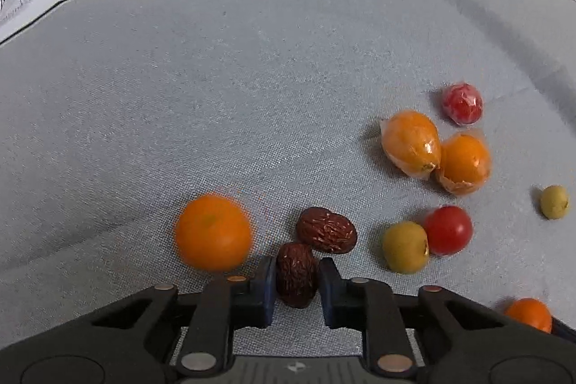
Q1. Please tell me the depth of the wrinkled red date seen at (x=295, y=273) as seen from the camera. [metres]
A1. Around 0.134 m.

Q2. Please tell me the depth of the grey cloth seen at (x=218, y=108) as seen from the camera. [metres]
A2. Around 0.192 m.

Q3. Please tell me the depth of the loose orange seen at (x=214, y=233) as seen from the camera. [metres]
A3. Around 0.142 m.

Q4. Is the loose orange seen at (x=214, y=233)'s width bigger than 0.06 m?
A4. no

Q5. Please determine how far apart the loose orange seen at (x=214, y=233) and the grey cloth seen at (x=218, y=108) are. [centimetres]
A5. Around 8.4 cm, point to point.

